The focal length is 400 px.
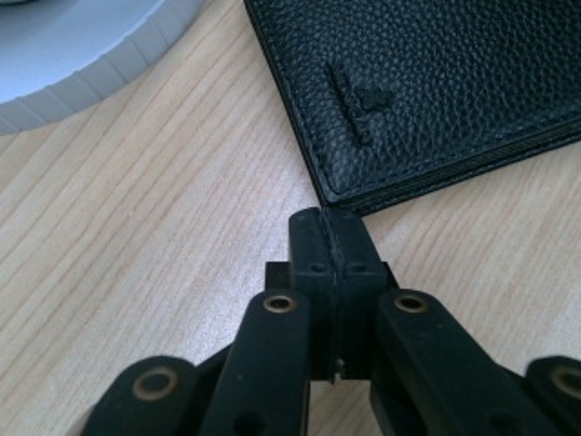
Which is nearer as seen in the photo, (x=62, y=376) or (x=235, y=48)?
(x=62, y=376)

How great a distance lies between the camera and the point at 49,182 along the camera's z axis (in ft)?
0.424

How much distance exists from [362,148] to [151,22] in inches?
3.32

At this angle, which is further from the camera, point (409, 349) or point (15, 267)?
point (15, 267)

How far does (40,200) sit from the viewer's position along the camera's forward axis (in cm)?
12.8

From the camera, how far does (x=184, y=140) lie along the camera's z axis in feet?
0.425

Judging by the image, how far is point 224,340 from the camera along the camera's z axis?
0.111 meters

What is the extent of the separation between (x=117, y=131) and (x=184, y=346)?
75mm

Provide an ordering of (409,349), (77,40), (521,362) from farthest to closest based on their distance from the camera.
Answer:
(77,40) → (521,362) → (409,349)

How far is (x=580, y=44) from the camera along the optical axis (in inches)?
4.37

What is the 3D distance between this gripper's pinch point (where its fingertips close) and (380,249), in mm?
19

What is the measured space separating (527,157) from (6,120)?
0.547 feet

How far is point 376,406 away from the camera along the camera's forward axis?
0.245 feet

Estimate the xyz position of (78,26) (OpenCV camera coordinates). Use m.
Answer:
(-0.071, -0.065, 0.130)

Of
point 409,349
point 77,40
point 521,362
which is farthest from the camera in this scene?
point 77,40

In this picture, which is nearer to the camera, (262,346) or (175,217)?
(262,346)

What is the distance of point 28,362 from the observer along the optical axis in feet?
0.371

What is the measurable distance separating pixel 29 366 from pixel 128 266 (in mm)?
40

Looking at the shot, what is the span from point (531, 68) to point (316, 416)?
11.1 centimetres

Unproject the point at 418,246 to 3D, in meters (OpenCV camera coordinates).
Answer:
(0.037, 0.008, 0.114)

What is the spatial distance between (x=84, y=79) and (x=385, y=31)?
9.8cm

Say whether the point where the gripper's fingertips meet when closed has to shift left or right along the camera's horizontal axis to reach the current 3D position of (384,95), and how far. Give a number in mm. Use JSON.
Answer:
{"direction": "right", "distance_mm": 19}

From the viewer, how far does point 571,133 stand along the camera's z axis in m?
0.114

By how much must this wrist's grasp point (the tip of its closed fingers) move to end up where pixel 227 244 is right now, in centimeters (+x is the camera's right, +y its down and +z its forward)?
(-2.6, 0.0, 0.5)

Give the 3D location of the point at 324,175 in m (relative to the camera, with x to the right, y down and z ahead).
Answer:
(0.009, -0.011, 0.101)

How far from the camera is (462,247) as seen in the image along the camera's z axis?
113 millimetres

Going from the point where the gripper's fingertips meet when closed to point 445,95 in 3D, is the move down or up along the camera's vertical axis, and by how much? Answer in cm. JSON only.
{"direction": "up", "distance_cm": 4.2}
